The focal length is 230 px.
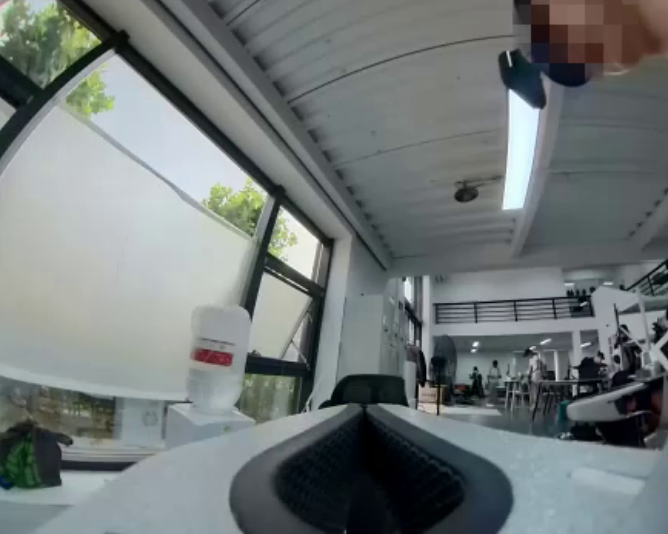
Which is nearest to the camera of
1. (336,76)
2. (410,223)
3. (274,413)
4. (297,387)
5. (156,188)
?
(156,188)

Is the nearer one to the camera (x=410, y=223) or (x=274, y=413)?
(x=274, y=413)

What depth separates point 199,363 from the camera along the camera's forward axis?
0.857 meters

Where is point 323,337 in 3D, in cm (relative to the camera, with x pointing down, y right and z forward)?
(72.1, -11.1, 229.6)

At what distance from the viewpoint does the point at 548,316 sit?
5.541 meters

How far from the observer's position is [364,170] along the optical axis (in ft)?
7.146

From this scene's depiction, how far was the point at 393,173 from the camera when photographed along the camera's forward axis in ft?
7.023

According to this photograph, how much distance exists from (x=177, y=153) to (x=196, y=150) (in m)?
0.154

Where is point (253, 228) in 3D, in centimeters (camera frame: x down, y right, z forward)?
(-32.2, -66.7, 189.1)

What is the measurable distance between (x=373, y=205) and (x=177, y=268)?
6.710ft

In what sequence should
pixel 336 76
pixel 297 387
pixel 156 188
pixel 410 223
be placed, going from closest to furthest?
pixel 156 188 < pixel 336 76 < pixel 297 387 < pixel 410 223

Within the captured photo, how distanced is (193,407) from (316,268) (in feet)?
6.509

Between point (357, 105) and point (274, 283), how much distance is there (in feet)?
5.308

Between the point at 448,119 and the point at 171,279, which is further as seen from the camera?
the point at 448,119

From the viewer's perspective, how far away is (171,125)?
4.268 ft

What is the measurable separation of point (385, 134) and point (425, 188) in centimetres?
74.7

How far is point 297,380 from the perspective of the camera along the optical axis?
2183mm

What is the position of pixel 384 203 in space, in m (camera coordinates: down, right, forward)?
(-0.729, 0.559, 2.577)

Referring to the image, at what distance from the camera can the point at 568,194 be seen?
169.8 centimetres

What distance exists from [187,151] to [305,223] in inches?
52.13

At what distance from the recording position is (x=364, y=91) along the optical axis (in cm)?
147.9

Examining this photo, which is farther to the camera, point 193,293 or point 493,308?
point 493,308

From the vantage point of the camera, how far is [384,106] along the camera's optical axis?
1.558m
